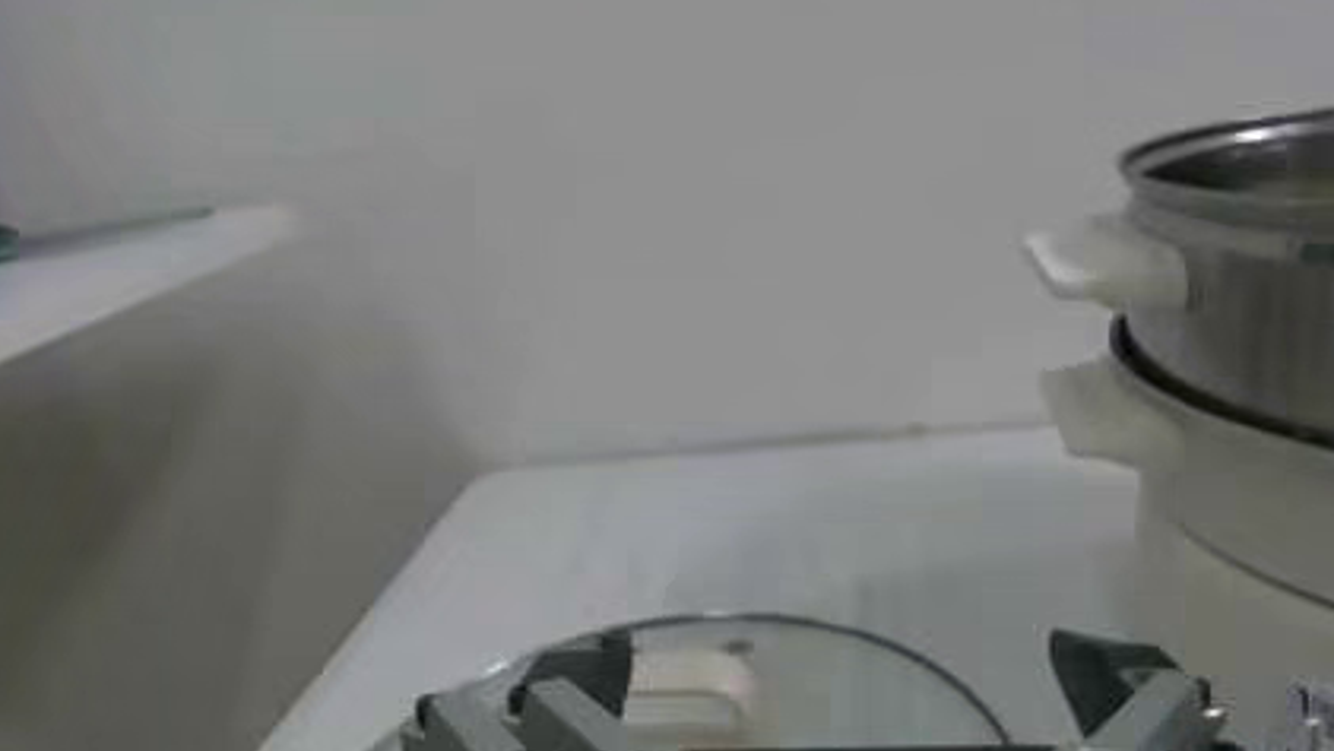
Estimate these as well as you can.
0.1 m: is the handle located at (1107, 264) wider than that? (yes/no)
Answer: No.
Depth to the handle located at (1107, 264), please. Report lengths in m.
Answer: Around 0.364 m.
